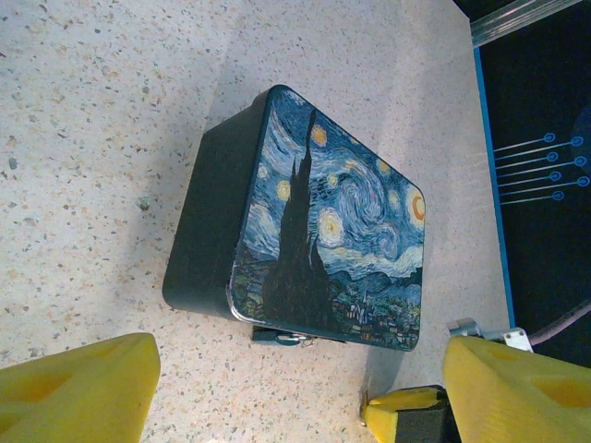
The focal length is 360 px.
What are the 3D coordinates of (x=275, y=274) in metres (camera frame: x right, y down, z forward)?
(-0.010, 0.026, 0.177)

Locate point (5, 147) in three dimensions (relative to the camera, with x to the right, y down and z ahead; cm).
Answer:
(-13.8, -3.5, 16.8)

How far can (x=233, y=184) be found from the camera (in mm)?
185

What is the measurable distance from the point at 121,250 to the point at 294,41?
0.786 feet

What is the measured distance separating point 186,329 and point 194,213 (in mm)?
72

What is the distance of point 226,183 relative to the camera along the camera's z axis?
19.1 centimetres

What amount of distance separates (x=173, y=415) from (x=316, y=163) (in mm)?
168

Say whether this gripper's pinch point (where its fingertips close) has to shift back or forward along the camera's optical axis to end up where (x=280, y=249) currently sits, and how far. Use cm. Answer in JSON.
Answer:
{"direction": "forward", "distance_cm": 8.8}

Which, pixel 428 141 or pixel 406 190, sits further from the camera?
pixel 428 141

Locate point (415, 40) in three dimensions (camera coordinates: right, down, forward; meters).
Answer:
(0.172, -0.261, 0.514)

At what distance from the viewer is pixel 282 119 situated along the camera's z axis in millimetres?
193

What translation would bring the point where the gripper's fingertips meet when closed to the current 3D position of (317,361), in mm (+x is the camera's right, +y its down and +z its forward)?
(17, 81, 201)

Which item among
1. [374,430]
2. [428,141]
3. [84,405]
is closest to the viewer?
[84,405]

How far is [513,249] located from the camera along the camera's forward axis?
0.697 m

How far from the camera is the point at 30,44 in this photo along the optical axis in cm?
18.1

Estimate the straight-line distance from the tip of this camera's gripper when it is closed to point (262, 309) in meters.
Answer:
0.078

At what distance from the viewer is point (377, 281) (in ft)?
0.778

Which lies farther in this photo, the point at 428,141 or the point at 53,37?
the point at 428,141

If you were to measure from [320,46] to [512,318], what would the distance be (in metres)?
0.622

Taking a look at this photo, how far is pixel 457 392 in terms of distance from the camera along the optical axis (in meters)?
0.086

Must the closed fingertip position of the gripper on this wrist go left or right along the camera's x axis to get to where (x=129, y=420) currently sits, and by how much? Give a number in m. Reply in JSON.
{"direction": "left", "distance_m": 0.038}

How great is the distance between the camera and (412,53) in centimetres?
50.0

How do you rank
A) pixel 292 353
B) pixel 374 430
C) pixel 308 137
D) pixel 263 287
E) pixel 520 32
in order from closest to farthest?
pixel 263 287 < pixel 308 137 < pixel 292 353 < pixel 374 430 < pixel 520 32

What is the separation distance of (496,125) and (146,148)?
0.737 metres

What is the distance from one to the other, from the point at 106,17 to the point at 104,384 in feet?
0.720

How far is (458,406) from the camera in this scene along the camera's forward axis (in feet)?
0.281

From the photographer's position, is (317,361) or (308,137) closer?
(308,137)
